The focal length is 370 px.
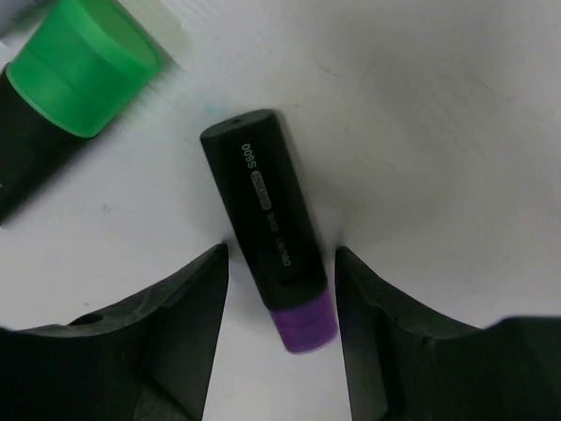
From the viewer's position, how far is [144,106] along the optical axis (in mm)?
116

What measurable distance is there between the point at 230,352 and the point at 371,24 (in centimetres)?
16.6

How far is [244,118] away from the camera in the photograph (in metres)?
0.113

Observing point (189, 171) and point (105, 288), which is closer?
point (189, 171)

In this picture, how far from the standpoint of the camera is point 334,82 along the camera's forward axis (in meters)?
0.108

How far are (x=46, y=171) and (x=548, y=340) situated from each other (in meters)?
0.134

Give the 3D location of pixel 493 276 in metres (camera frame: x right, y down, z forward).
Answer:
(0.090, 0.028, 0.152)

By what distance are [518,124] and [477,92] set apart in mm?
18

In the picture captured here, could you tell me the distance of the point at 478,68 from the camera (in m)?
0.102

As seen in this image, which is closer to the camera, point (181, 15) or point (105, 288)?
point (181, 15)

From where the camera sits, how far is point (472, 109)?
11.0 cm

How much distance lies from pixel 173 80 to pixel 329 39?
4.7 centimetres

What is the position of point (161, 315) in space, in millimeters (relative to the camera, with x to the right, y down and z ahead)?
(-26, 23, 81)

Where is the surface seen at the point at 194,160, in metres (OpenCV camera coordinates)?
(-0.029, -0.017, 0.127)

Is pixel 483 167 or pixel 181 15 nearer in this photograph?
pixel 181 15

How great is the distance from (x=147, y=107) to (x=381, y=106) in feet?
0.236

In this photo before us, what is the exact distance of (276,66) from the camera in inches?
4.17

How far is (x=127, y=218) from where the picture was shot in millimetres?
144

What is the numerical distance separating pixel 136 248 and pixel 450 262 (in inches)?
5.04

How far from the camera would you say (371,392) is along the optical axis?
7.3cm

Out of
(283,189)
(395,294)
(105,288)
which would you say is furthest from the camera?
(105,288)

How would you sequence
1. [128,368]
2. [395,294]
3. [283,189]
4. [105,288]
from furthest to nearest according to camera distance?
[105,288] > [283,189] > [395,294] > [128,368]

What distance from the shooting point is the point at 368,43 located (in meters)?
0.101
